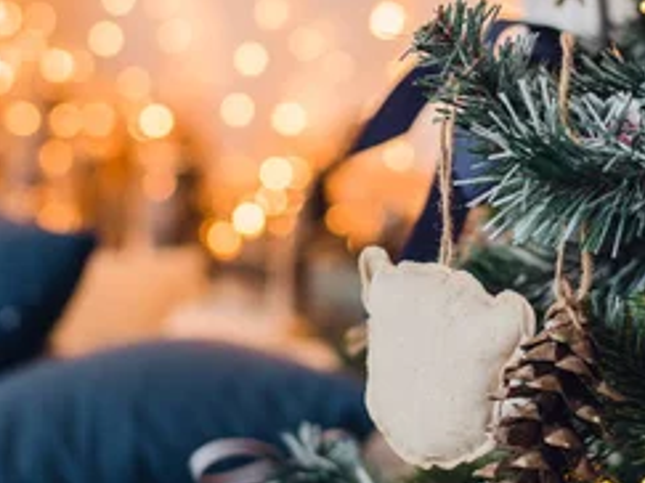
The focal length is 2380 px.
the felt bear ornament @ column 436, row 356, width
Use inches. Return JSON.
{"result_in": 2.3}

How far is the felt bear ornament @ column 436, row 356 from me, looking through this camera, in inches? Return JSON.
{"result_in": 31.4}

Any idea how far the felt bear ornament @ column 436, row 356 is from the pine cone @ column 537, row 471, in inches? Return JSON.
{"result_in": 2.2}

